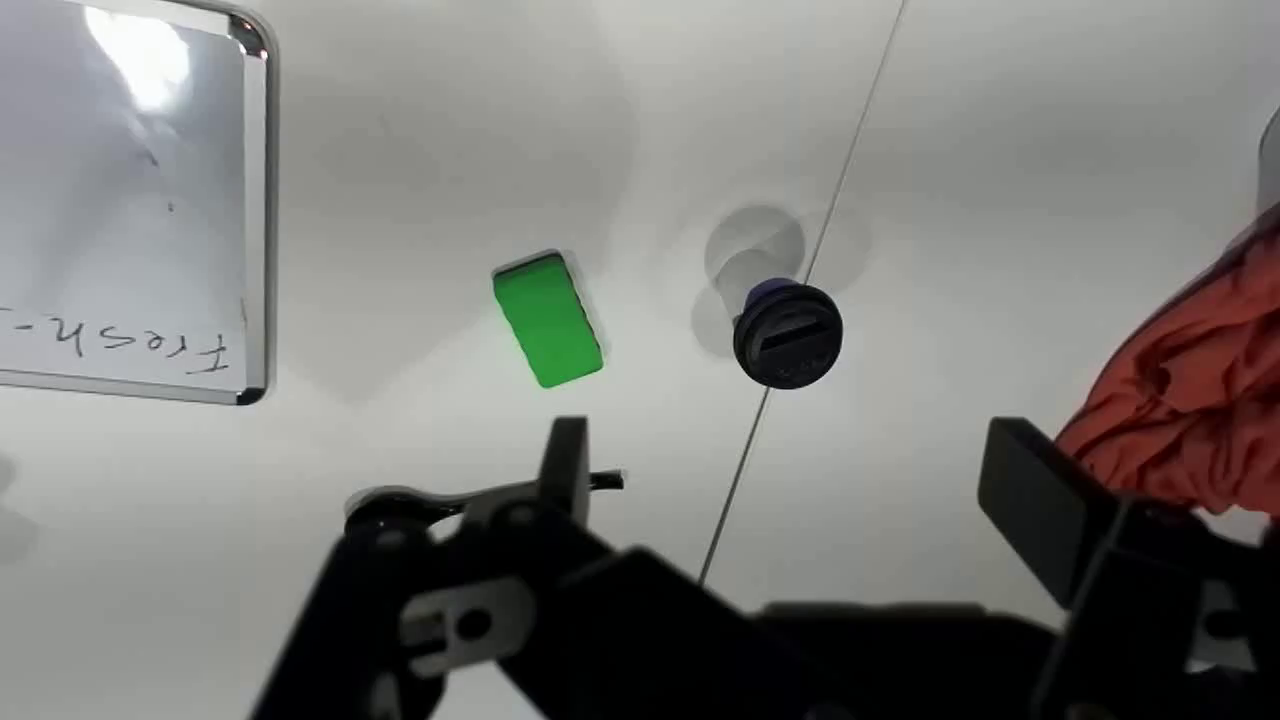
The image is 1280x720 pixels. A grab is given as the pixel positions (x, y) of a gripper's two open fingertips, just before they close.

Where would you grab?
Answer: [[504, 335], [594, 301]]

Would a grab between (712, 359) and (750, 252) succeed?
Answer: No

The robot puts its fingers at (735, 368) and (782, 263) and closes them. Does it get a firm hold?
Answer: Yes

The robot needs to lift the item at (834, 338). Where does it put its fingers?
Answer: [[725, 356], [832, 286]]

